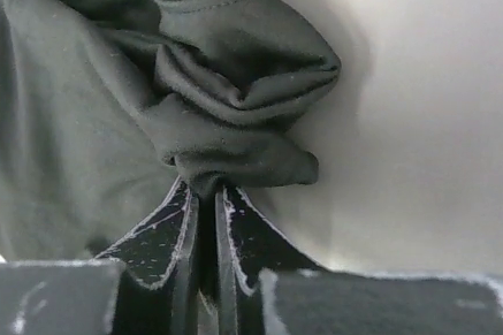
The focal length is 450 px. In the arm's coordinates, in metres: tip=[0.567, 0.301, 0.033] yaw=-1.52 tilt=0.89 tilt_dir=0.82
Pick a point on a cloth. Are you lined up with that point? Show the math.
Cloth: pixel (88, 69)
Spot straight below the gripper: (221, 170)
Gap right in the picture: about -0.049 m
Gap up in the picture: about 0.031 m
Picture right, in the arm's axes = (cos(yaw), sin(yaw)) = (cos(-1.52), sin(-1.52)) = (0.051, -0.999)
Picture up, in the arm's axes = (-sin(yaw), cos(yaw)) = (0.999, 0.051)
Move = gap right * picture right + gap up * picture up = -0.049 * (0.051, -0.999) + 0.031 * (0.999, 0.051) = (0.028, 0.051) m
Target = tip + move = (0.567, 0.301) + (0.028, 0.051) = (0.595, 0.352) m
Length of the move = sqrt(0.028^2 + 0.051^2) = 0.058 m
Lined up (within 0.02 m)? 0.058 >= 0.02, so no
